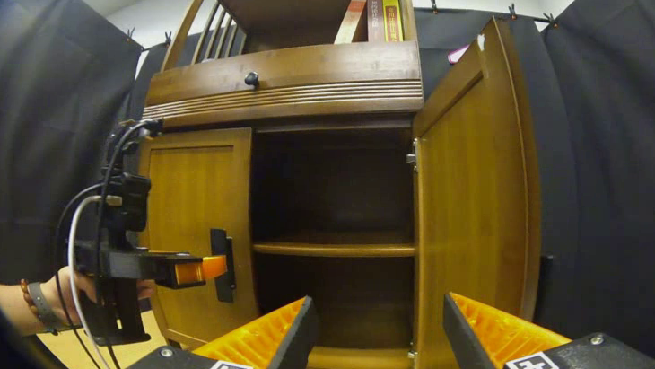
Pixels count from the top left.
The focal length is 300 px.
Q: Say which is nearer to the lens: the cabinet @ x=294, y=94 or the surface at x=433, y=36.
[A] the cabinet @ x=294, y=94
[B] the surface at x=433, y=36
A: A
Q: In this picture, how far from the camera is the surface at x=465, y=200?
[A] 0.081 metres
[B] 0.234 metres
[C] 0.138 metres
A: B
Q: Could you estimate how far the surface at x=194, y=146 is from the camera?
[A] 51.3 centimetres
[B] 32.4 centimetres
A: A
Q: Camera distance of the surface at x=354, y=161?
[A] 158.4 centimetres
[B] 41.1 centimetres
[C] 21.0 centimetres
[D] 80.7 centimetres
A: D
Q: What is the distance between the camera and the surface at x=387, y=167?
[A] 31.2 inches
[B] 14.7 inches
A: A
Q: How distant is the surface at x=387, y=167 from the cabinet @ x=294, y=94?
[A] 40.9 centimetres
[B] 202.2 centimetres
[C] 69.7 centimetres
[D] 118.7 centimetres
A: A
